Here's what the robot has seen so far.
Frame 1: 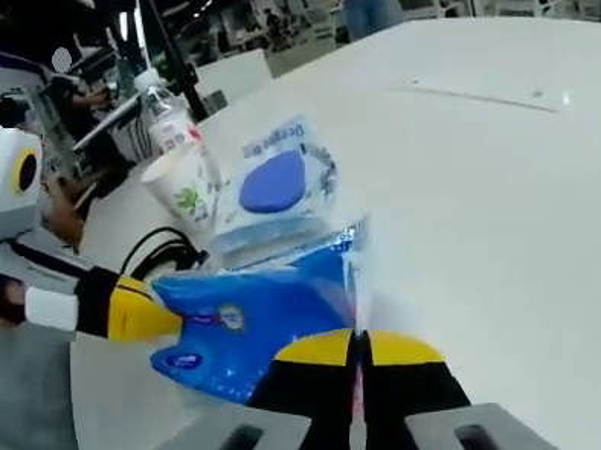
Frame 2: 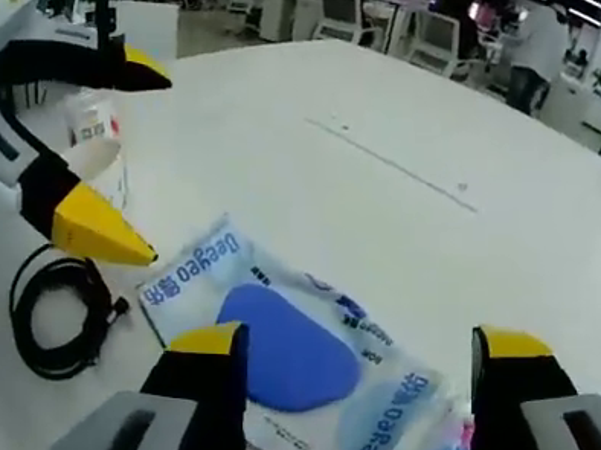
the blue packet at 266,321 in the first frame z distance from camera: 16.4 centimeters
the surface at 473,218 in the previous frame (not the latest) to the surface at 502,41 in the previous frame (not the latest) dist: 52.3 centimeters
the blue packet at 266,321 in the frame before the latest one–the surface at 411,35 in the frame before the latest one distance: 86.5 centimeters
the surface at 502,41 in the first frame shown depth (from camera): 46.9 centimeters
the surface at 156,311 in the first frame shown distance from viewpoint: 17.2 centimeters
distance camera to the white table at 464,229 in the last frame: 32.5 centimeters
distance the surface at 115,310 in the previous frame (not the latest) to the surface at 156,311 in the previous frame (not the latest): 2.6 centimeters
